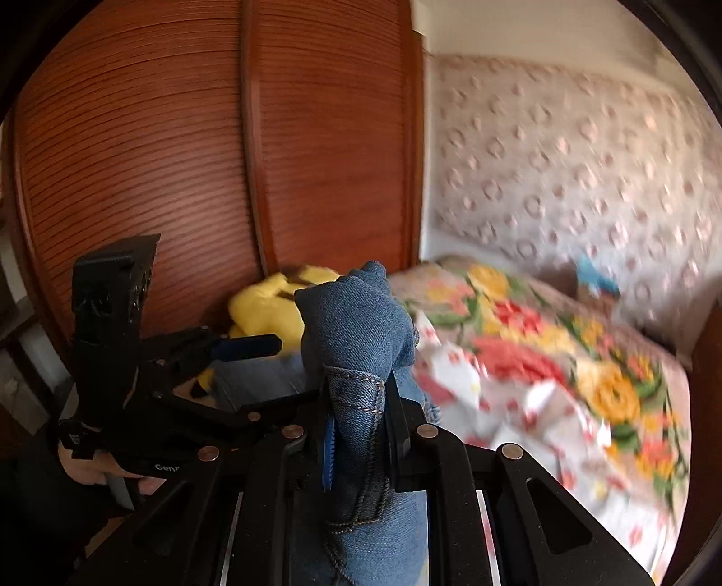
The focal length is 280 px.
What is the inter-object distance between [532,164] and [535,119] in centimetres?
30.9

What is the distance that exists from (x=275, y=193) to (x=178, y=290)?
0.362 m

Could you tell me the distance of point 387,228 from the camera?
1097mm

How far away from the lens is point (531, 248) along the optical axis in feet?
5.203

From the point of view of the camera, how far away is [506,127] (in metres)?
1.320

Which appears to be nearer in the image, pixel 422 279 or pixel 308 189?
pixel 308 189

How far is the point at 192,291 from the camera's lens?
641 mm

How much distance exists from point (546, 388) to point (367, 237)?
0.788 meters

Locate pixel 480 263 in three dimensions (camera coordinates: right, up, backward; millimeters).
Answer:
(586, 212, -1242)

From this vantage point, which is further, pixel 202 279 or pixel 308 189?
pixel 308 189

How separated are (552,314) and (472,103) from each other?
4.793ft

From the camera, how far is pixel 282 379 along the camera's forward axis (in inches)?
7.18

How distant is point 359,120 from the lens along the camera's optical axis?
77.4 centimetres

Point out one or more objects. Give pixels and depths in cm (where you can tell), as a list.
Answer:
- bed (564,383)
- wooden wardrobe (181,158): 48.4 cm

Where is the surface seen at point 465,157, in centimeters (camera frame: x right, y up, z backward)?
(74.2, 103.5, -163.2)

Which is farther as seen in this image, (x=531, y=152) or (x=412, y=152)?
(x=531, y=152)

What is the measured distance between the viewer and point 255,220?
0.684 m

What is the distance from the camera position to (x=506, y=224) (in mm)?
1643
